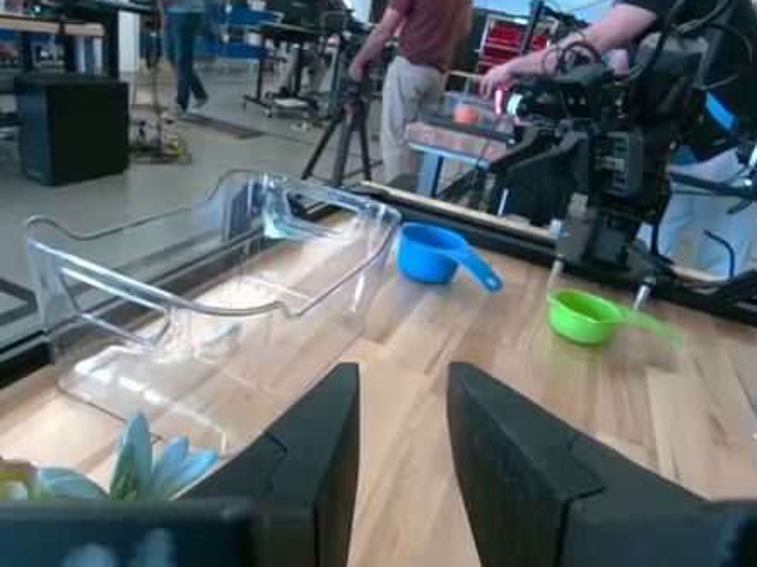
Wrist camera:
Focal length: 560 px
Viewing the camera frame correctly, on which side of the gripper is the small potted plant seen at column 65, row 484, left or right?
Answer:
Left
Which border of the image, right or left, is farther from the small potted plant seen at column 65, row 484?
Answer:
Right
